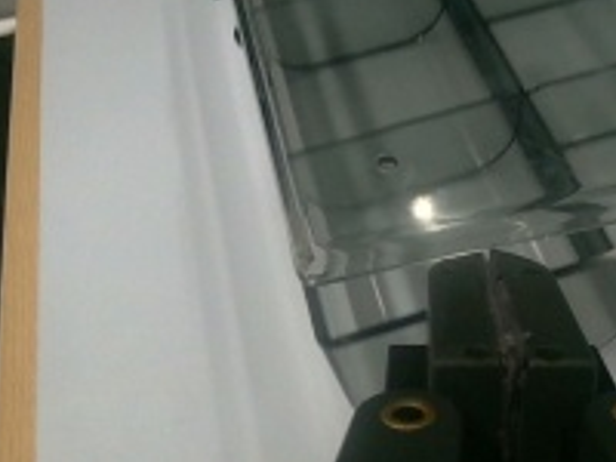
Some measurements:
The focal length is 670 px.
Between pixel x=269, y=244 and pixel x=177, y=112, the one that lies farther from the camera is pixel x=177, y=112.
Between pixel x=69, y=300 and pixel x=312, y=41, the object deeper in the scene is pixel x=312, y=41.
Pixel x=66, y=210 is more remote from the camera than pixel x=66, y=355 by three centimetres.
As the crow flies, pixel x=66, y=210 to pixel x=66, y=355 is five centimetres.
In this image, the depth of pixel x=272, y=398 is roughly sixteen centimetres.
